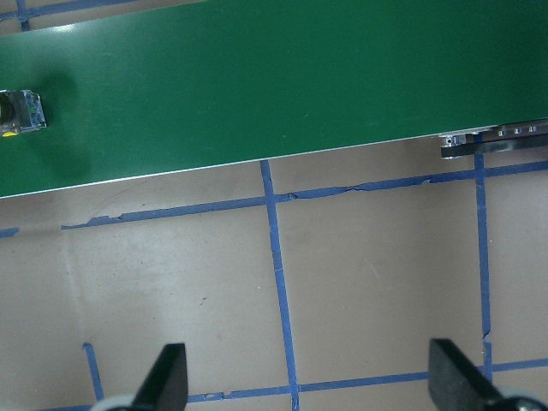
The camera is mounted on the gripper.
Prompt: I'd like the distance from the camera to the point at [5, 294]. A rough figure will do.
Response: 484 mm.

Prompt: distance from camera to the point at [257, 297]? A rough figure will do.
Response: 476 mm.

Prompt: What's the camera's distance to the point at [224, 343]? A rough figure will do.
Response: 487 mm.

Prompt: What's the range from the camera to the point at [160, 222]? A rough figure will do.
Response: 464 mm.

Prompt: How far from the camera would you say the point at [532, 89] is? A rough figure will do.
Response: 361 mm.

Prompt: what is distance of the point at [402, 276] to the camera
A rough figure will do.
Response: 468 mm.

Prompt: Let me know the depth of the point at [306, 13]. A rough figure will do.
Response: 360 mm.

Prompt: Estimate the true distance between the point at [257, 297] and the point at [532, 89]. A rough figure will do.
Response: 354 mm.

